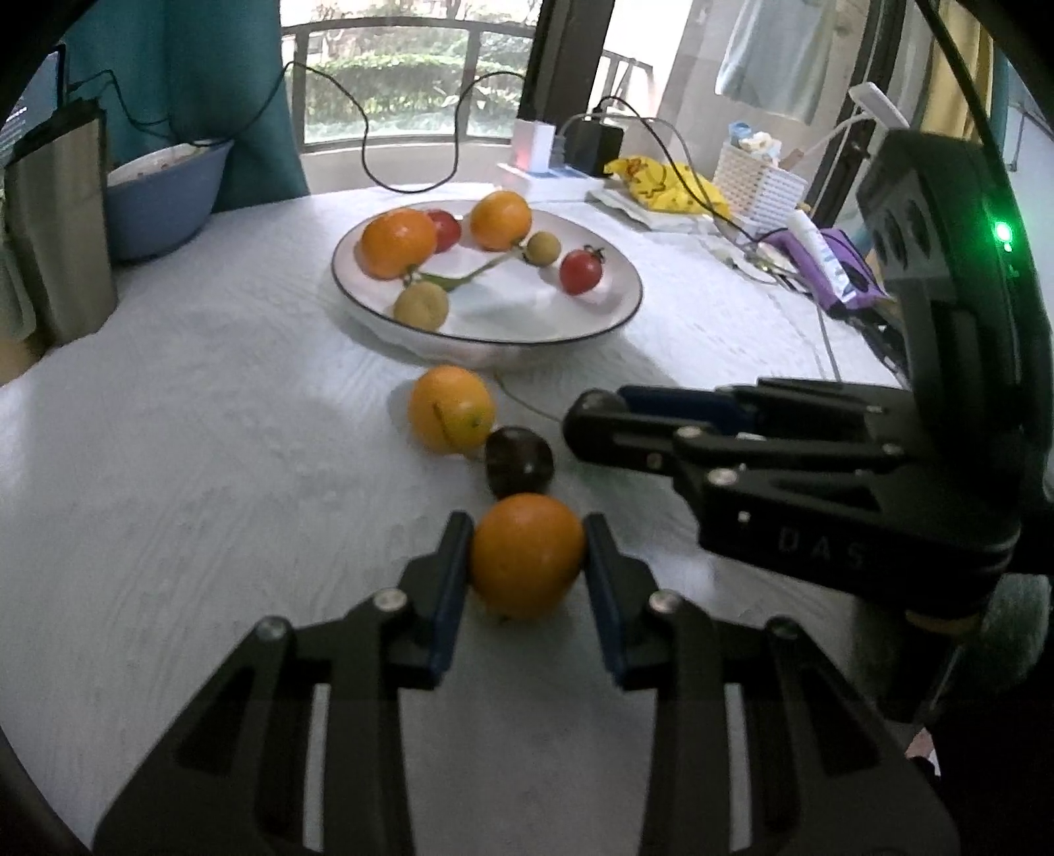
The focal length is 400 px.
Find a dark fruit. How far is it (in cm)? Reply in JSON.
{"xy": [518, 455], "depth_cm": 13.7}
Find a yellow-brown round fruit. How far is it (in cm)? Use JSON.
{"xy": [528, 545], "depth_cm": 9.9}
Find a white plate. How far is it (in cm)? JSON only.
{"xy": [514, 316], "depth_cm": 21.3}
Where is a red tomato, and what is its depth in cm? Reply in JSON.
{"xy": [583, 265], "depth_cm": 22.4}
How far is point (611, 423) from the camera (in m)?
0.131
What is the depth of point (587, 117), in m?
0.349
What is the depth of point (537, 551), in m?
0.098
